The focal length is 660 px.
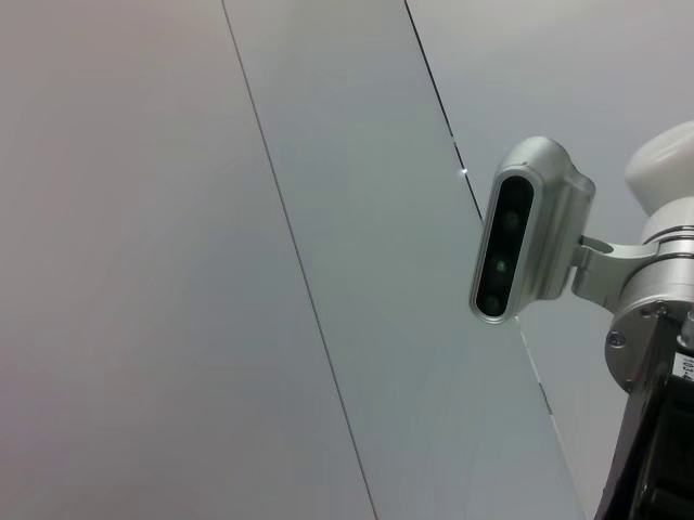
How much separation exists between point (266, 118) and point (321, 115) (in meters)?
0.084

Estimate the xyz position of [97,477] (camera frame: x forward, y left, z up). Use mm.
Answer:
(417, 152, -134)

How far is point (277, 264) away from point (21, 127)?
0.750ft

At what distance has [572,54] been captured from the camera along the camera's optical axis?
78.6cm

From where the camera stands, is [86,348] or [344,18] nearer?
[86,348]

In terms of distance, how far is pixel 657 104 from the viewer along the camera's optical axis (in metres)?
0.747

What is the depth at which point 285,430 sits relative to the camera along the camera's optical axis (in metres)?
0.532

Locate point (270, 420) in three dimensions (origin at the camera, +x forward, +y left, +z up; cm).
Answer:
(52.5, 5.5, -12.5)

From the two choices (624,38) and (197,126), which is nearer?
(197,126)

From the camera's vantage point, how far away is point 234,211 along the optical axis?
57.5cm

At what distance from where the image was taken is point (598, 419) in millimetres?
827

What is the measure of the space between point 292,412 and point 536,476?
1.225 feet

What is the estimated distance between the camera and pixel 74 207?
0.471m

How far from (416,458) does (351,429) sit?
88 millimetres

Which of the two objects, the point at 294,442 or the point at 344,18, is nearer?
the point at 294,442

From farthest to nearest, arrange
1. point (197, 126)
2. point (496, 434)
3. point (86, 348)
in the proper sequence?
point (496, 434) → point (197, 126) → point (86, 348)

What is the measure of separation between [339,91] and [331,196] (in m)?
0.142

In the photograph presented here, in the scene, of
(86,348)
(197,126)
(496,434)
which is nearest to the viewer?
(86,348)

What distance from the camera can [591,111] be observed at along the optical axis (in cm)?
78.2

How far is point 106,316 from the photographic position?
45.9 centimetres

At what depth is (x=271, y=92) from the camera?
0.661 metres

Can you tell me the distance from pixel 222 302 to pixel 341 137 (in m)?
0.271

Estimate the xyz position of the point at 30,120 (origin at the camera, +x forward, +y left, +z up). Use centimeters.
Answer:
(47.0, 21.7, 10.0)
